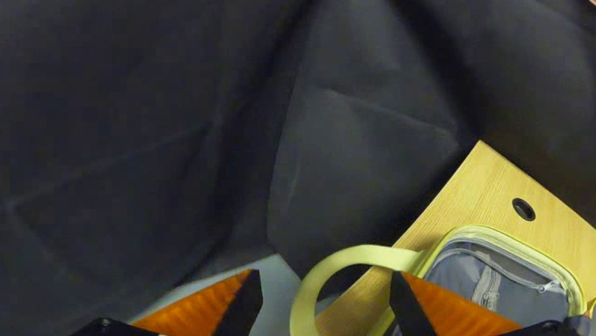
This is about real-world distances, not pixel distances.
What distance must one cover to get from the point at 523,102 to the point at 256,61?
51.9 cm

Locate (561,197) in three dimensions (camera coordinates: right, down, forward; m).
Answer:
(0.568, 0.089, 0.441)

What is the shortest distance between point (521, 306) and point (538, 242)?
0.682 feet

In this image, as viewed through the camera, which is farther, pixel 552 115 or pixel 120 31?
pixel 552 115

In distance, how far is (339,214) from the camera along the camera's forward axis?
81.1cm

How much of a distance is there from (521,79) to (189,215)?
2.517 feet

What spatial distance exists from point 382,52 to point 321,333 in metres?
0.57

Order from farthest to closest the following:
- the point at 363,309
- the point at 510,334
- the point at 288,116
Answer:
the point at 288,116 > the point at 363,309 > the point at 510,334

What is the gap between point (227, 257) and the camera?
0.91 meters

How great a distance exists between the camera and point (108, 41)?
27.6 cm

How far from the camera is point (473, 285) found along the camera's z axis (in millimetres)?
251

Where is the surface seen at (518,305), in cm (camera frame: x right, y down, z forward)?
(24.3, 18.7, 22.7)

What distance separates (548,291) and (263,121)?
0.65 metres

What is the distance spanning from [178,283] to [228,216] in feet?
1.01

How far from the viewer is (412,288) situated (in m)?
0.12

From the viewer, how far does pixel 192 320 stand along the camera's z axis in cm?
9.1

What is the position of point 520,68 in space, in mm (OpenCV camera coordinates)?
(399, -201, 385)

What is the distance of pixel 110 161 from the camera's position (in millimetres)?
395

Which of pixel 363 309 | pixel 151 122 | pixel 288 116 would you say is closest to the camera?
pixel 363 309

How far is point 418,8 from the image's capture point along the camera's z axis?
451mm

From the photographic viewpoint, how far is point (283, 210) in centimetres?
89.8

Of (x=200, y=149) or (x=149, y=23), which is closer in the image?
(x=149, y=23)

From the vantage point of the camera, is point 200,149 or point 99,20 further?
point 200,149
